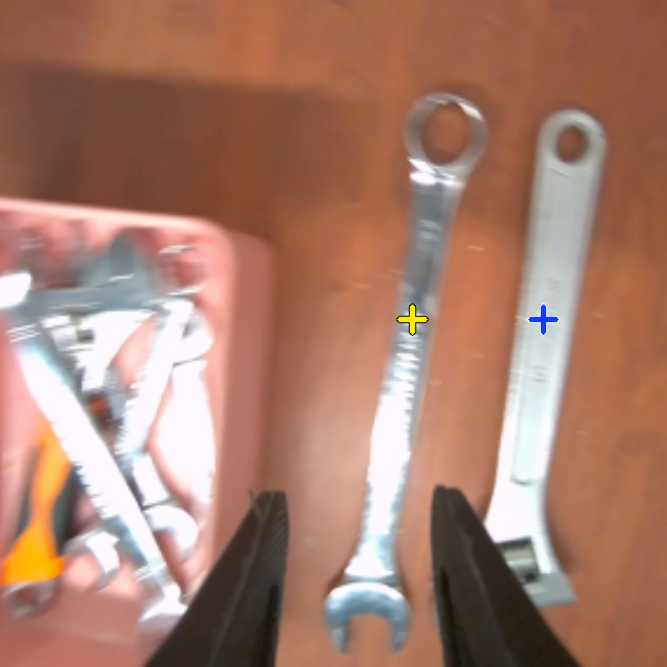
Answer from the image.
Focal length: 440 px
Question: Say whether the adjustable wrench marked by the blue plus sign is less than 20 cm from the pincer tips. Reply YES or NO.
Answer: YES

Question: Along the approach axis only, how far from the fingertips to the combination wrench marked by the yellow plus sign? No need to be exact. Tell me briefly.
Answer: Estimated 11 cm.

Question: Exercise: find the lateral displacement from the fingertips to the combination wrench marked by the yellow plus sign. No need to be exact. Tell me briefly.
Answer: I'd say 2 cm right.

